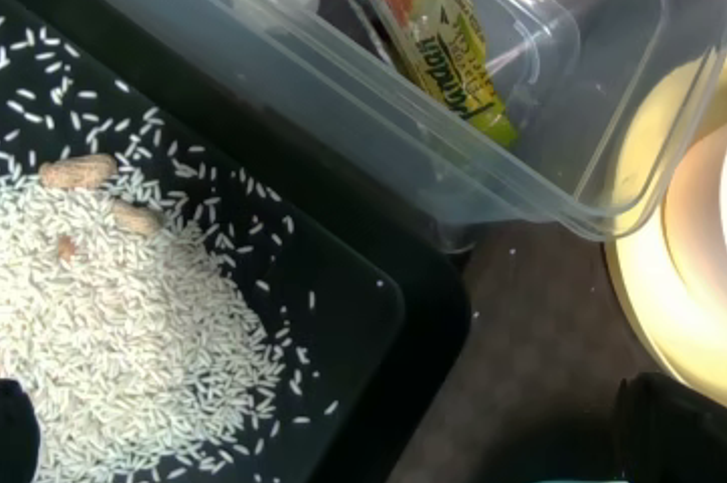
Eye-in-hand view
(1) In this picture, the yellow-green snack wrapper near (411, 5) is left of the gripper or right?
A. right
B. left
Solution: A.
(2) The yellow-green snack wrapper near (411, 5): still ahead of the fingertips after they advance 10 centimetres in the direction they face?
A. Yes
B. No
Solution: A.
